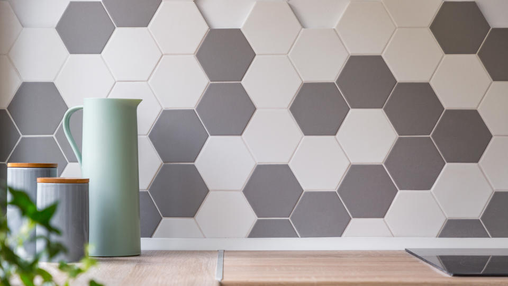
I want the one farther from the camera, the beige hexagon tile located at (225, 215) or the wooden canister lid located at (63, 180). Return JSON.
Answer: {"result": "beige hexagon tile"}
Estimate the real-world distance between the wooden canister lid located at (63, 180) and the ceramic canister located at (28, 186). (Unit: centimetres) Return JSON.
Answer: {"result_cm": 9}
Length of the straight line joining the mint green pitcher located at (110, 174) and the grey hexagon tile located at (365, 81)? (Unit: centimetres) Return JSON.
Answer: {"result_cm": 58}
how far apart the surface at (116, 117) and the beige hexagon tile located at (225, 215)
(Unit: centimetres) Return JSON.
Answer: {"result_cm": 32}
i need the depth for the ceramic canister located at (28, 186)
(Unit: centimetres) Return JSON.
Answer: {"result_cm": 137}
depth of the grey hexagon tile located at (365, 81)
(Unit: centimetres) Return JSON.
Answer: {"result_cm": 156}
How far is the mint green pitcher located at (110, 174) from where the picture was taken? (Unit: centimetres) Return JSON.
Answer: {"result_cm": 139}
